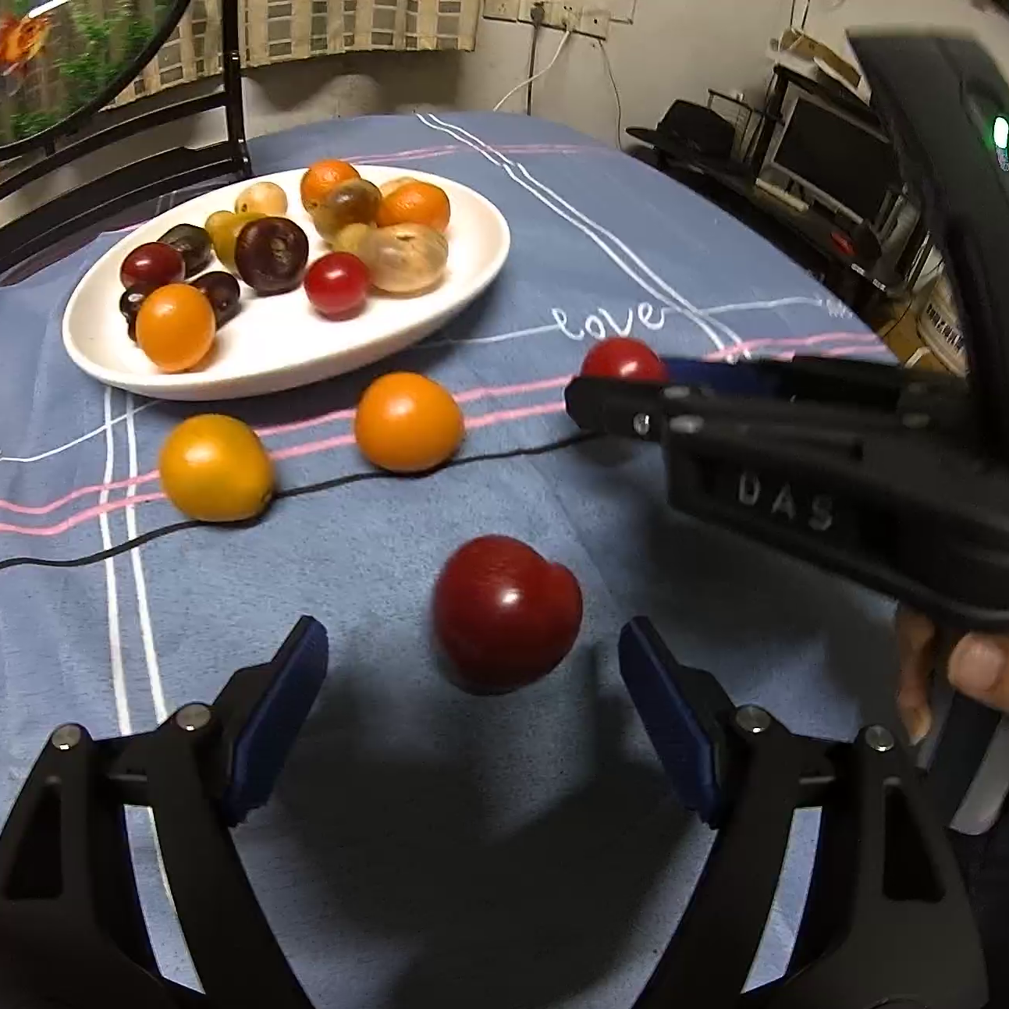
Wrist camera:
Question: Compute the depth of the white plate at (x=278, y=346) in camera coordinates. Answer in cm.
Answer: 20.4 centimeters

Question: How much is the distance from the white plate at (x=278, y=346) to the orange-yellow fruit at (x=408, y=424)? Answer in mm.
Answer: 95 millimeters

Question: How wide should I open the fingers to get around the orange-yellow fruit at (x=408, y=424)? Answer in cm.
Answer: 3.8 centimeters

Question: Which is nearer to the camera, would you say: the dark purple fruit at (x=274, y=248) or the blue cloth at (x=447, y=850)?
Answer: The blue cloth

